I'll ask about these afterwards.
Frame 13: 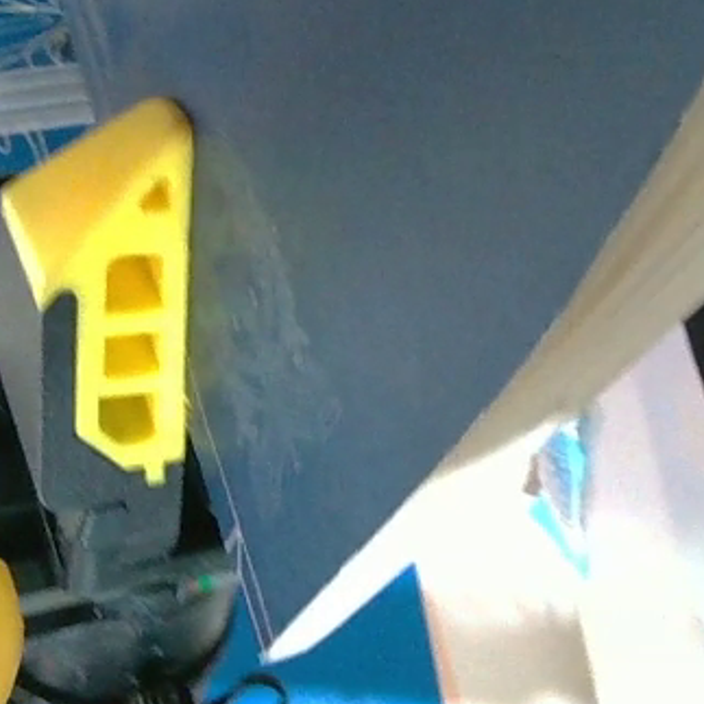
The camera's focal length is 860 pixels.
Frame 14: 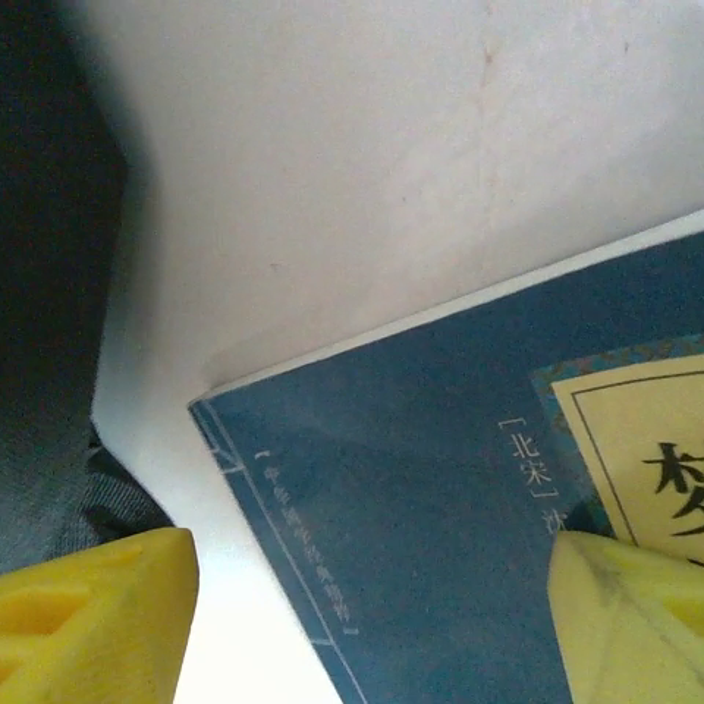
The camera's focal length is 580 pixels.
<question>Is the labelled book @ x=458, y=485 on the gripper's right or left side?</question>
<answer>right</answer>
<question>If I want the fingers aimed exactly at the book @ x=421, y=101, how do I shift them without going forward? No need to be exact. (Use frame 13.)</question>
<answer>0 centimetres to the left, then 5 centimetres up</answer>
